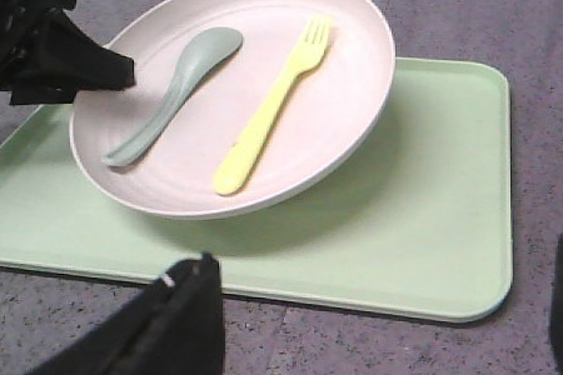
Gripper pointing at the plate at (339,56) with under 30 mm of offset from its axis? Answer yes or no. no
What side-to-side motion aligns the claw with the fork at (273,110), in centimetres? 7.6 cm to the left or so.
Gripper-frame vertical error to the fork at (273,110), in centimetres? Go 7.2 cm down.
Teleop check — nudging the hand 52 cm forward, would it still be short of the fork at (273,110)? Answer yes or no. no
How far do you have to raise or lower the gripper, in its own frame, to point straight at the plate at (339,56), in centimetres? Go 3.9 cm down.
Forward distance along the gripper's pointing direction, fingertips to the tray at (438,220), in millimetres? Estimated 265 mm.
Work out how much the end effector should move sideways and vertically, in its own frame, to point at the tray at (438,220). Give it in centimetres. Move the gripper 4.0 cm to the right and 13.0 cm down.
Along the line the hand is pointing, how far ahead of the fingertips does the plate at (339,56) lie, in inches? 13.8 in ahead.
